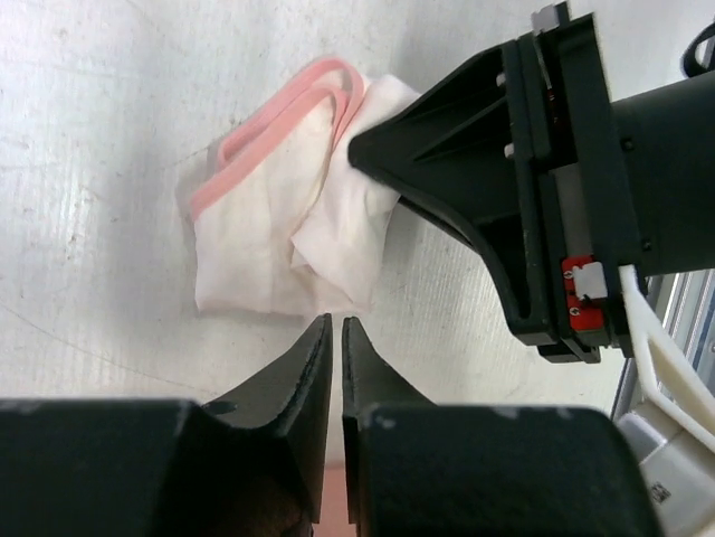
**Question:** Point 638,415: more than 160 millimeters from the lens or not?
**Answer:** No

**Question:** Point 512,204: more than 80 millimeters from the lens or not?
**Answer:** Yes

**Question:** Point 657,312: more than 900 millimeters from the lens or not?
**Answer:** No

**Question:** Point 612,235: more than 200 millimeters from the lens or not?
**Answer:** No

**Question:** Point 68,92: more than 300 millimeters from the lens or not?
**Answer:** No

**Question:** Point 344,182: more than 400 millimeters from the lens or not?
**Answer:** No

